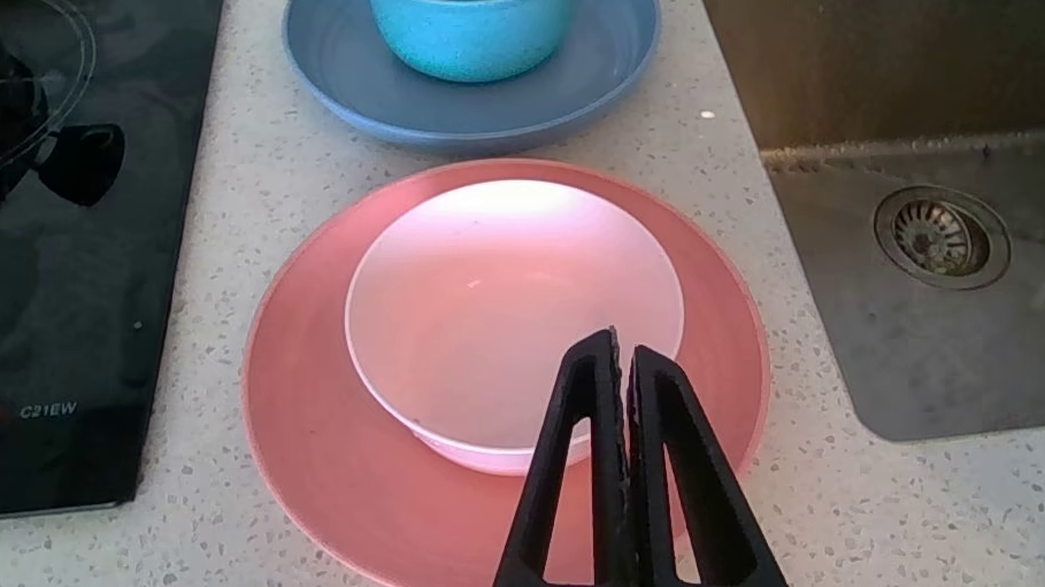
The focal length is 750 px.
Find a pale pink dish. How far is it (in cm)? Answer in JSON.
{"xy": [517, 265], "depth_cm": 28.4}
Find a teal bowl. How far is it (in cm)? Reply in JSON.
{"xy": [471, 24], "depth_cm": 32.3}
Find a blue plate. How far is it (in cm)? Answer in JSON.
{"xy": [455, 118], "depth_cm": 34.9}
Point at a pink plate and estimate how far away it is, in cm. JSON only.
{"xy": [409, 515], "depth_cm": 24.5}
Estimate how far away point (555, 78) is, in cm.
36.6
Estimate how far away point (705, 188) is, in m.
0.35
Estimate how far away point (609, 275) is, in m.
0.28
